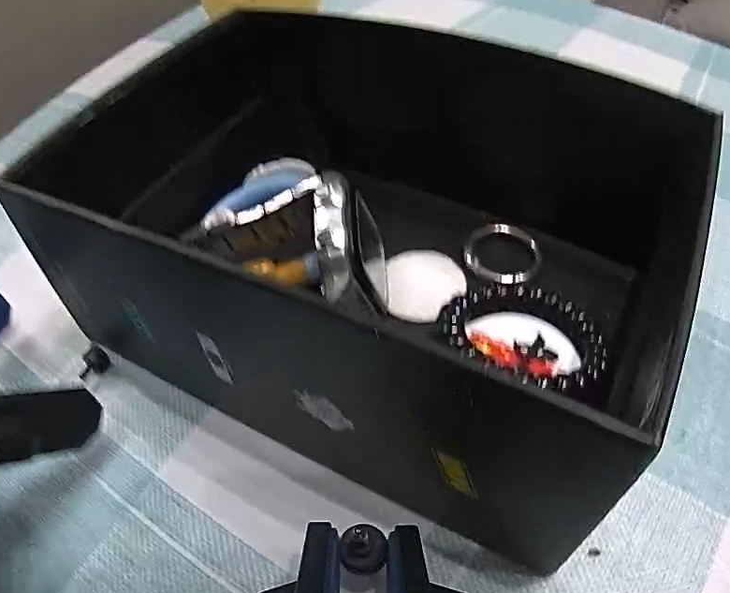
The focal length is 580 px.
**Tell me which of the point at (529,513) and the point at (594,401) is more distant from the lens.**
the point at (594,401)

**what depth is the point at (480,224) at**
~210 mm

**Depth check: is the point at (104,267) in front of the point at (532,183) from the camera's point of view?**
yep

**What's the camera's distance to the point at (312,35)?**
~193 mm

**Work out how far the point at (532,183) is from the point at (312,35).**
~94 mm

**What's the z-distance of the point at (92,325) from the camera?**
~175 mm

**Now find how far the point at (104,267) is from the point at (480,224).**
~133 mm

